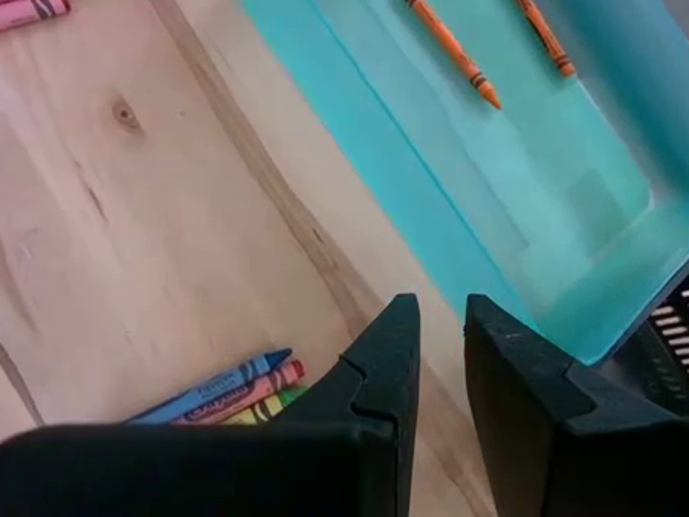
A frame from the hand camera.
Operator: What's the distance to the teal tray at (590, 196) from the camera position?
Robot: Along the camera's viewing axis, the teal tray at (590, 196) is 30.4 cm out.
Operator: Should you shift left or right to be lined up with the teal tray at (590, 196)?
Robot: Compared with the jaws, the teal tray at (590, 196) is off to the right.
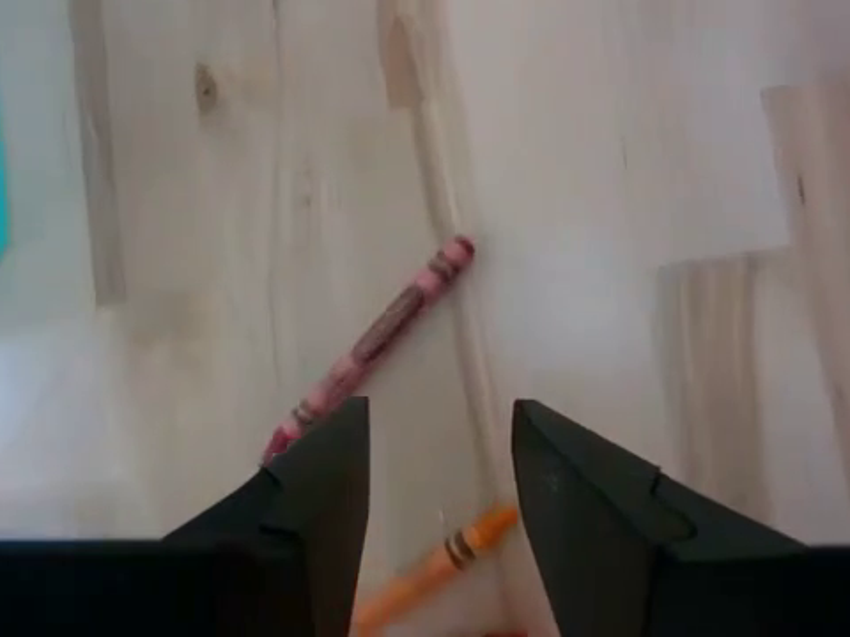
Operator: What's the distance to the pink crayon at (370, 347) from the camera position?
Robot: Along the camera's viewing axis, the pink crayon at (370, 347) is 17.5 cm out.
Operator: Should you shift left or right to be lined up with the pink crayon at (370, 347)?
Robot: Compared with the jaws, the pink crayon at (370, 347) is off to the left.
